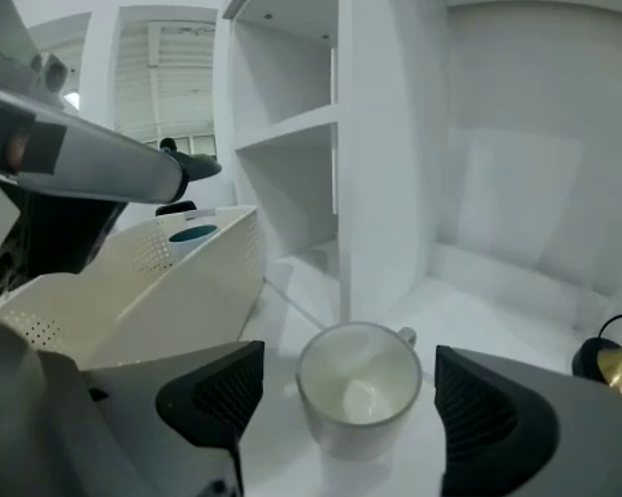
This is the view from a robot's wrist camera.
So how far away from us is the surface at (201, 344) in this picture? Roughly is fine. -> That's 7 in.
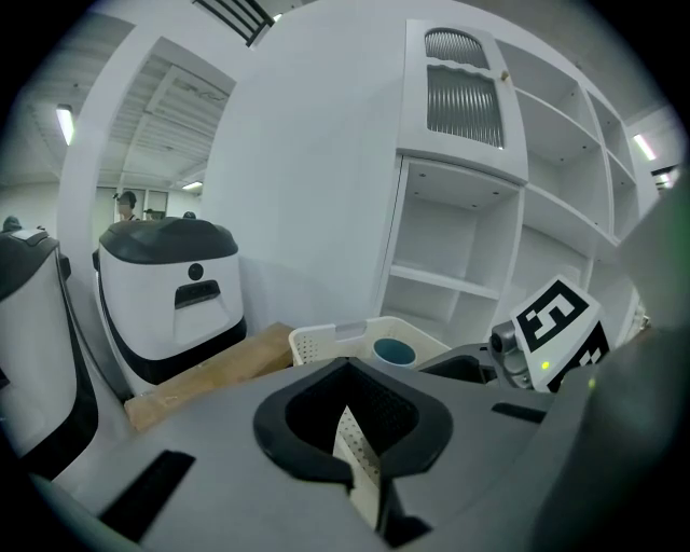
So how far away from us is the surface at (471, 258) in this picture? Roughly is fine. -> That's 18 in.
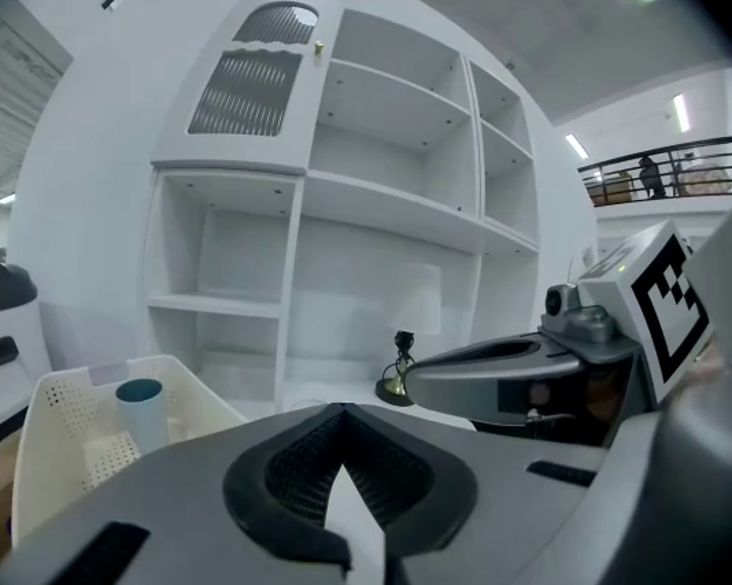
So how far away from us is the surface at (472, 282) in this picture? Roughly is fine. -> That's 31 in.
